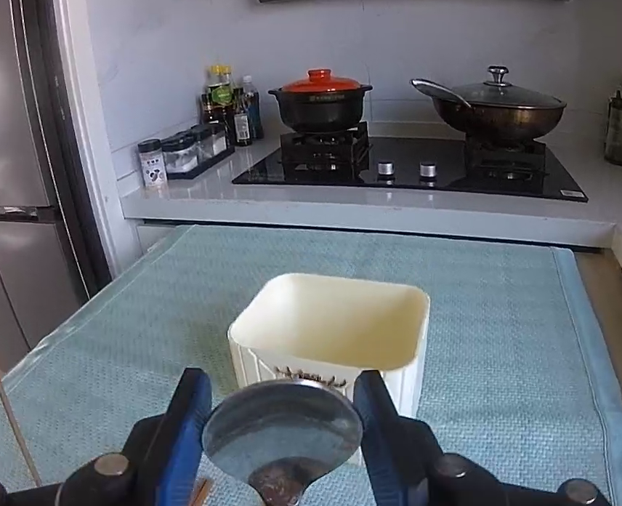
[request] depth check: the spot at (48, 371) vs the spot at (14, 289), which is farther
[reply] The spot at (14, 289) is deeper.
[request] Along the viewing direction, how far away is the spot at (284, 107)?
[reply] It's roughly 103.2 cm from the lens.
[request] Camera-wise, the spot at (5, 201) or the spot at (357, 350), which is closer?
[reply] The spot at (357, 350).
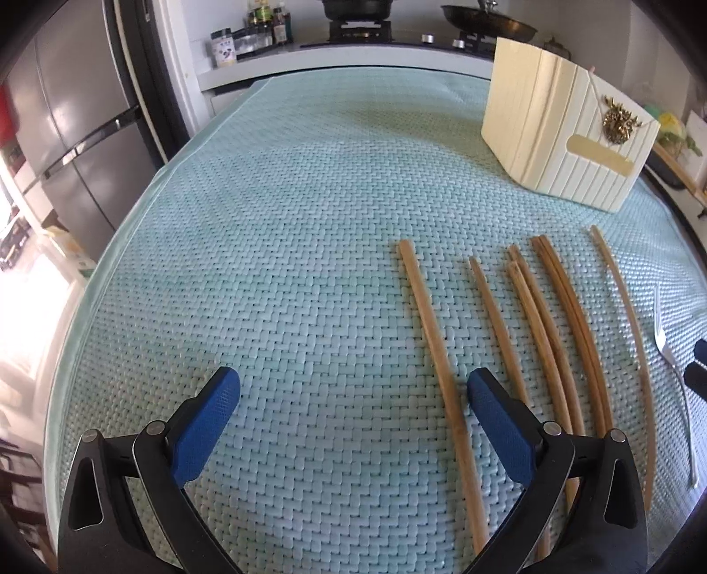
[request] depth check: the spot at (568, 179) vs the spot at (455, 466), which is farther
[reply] The spot at (568, 179) is deeper.
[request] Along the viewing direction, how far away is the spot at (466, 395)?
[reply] It's roughly 10.7 cm from the lens.
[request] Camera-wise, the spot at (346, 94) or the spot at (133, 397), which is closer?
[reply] The spot at (133, 397).
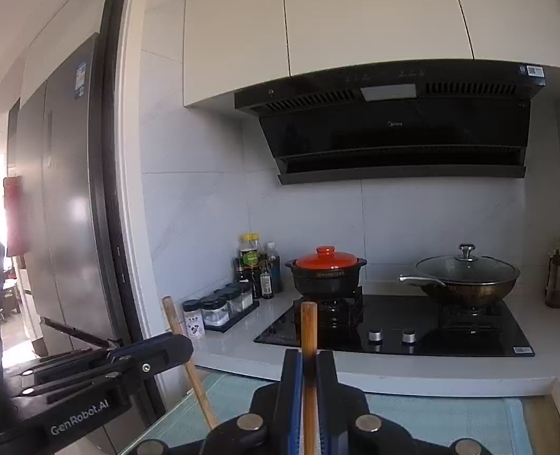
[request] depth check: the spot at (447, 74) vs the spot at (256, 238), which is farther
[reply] The spot at (256, 238) is deeper.
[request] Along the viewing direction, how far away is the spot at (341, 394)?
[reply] It's roughly 8.2 cm from the lens.
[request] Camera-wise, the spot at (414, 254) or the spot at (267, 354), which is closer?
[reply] The spot at (267, 354).
